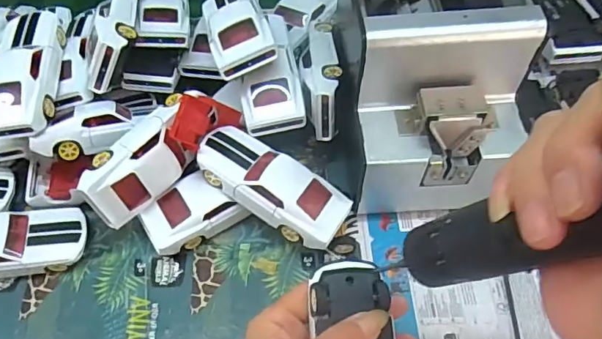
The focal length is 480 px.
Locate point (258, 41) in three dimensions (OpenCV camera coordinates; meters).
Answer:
(-0.036, -0.105, 0.404)

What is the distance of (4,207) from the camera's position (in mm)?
410

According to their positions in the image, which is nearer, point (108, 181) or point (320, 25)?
point (108, 181)

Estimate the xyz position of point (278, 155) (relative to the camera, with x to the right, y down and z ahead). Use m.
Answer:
(-0.019, -0.011, 0.394)

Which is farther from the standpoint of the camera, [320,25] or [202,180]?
[320,25]

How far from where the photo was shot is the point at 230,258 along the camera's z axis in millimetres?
403

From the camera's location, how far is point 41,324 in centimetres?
36.8

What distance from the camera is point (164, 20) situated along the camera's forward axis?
47.0 centimetres

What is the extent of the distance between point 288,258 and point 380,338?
0.116 metres

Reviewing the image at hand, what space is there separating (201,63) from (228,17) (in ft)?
0.228

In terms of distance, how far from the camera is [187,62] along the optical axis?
0.473 m

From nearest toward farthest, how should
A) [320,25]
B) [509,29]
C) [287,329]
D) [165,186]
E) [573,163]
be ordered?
1. [573,163]
2. [287,329]
3. [509,29]
4. [165,186]
5. [320,25]

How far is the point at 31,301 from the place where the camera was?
37.9 centimetres

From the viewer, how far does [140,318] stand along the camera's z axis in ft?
1.222

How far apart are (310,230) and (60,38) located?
28.4cm

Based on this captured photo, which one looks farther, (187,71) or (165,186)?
(187,71)

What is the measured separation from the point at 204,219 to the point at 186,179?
0.126ft

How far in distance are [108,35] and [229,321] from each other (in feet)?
0.834

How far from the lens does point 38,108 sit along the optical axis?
37.9 centimetres

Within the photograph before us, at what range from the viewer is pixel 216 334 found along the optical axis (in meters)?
0.367

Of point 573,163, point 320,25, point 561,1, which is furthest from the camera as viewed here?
point 561,1

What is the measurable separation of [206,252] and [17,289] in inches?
6.32

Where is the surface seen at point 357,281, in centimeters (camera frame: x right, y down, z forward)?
(3.7, 7.5, 32.3)
